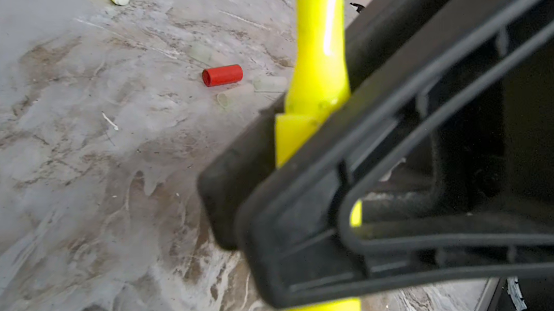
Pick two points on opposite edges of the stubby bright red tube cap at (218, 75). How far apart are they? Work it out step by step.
Actual size: about 4.0 cm
Edges: (202, 78), (242, 72)
Size in the image = sqrt((242 - 202)^2 + (78 - 72)^2) = 40 px
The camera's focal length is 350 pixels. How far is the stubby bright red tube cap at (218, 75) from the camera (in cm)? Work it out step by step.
Distance from the camera = focal length * actual size / size in the image = 350 * 4.0 / 40 = 35.0 cm
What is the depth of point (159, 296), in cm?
21.5
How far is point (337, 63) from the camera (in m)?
0.061
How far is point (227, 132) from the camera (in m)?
0.320
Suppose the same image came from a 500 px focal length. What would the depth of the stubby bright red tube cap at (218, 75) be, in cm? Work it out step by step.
Distance from the camera = focal length * actual size / size in the image = 500 * 4.0 / 40 = 50.0 cm
